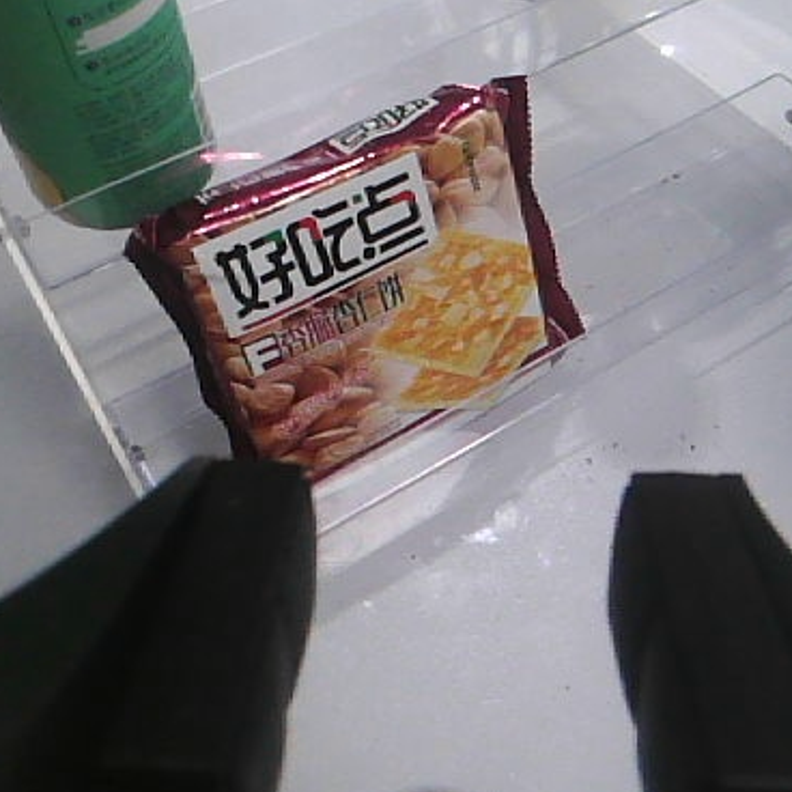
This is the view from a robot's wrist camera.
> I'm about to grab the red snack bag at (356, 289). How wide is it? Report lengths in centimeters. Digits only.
13.6
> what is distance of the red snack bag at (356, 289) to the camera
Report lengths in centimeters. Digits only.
35.8
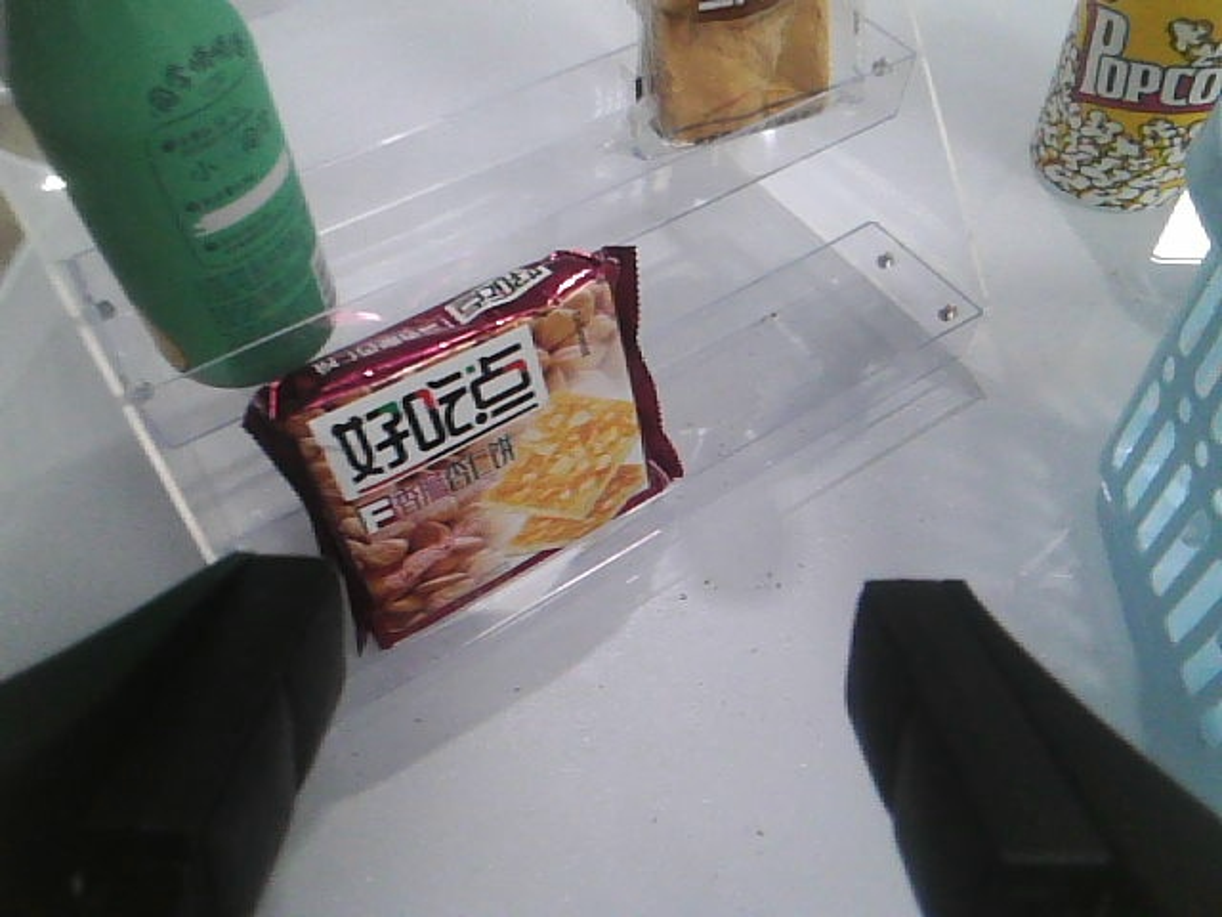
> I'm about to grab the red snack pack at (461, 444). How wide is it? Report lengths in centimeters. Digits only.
13.6
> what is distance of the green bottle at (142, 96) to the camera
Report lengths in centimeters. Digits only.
24.9
